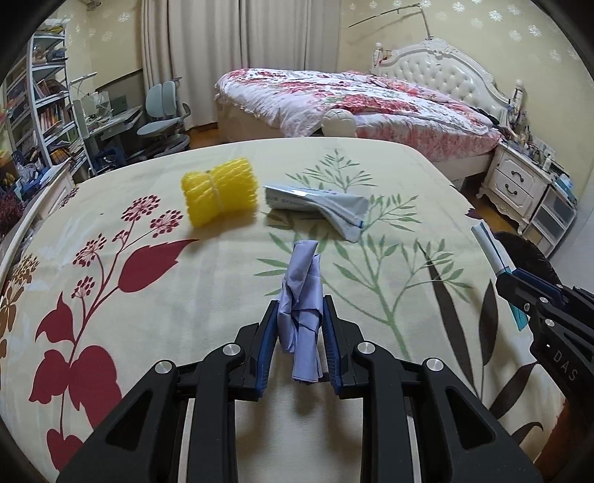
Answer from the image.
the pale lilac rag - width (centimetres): 2
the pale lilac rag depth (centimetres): 11
